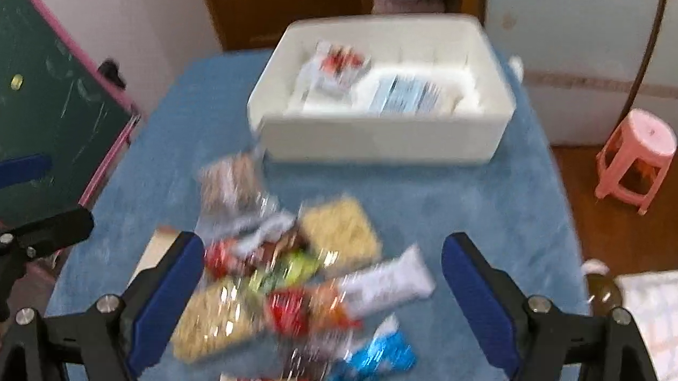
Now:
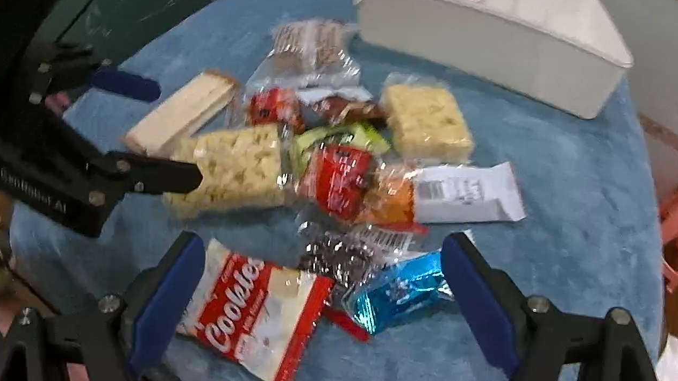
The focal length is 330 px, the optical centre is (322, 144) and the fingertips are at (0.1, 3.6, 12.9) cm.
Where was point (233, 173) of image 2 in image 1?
[215, 325]
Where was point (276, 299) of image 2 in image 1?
out of view
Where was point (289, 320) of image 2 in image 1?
out of view
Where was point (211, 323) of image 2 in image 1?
out of view
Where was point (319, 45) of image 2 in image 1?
[238, 189]
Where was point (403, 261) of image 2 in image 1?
[350, 353]
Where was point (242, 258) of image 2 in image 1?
out of view
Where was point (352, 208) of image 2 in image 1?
[304, 329]
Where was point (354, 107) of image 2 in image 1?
[281, 246]
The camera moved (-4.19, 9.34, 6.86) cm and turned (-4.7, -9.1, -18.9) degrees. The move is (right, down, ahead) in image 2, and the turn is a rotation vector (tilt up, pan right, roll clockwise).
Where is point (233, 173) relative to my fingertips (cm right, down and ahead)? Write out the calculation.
Match in image 1: (215, 325)
Lens distortion: too large to triangulate
Estimated depth ≈ 21.7 cm
Right of the camera ≈ -6.0 cm
Down from the camera ≈ 2.0 cm
From the fingertips = (right, down, depth) - fingertips = (-6.0, 2.0, 21.7) - (0.1, 3.6, 12.9) = (-6.1, -1.6, 8.8) cm
Between the fingers? no
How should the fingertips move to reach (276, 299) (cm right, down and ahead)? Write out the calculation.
Match in image 1: out of view, so can't triangulate
Estimated depth ≈ 16.3 cm
Right of the camera ≈ -2.5 cm
Down from the camera ≈ 8.4 cm
From the fingertips = (right, down, depth) - fingertips = (-2.5, 8.4, 16.3) - (0.1, 3.6, 12.9) = (-2.6, 4.8, 3.4) cm
Between the fingers? no
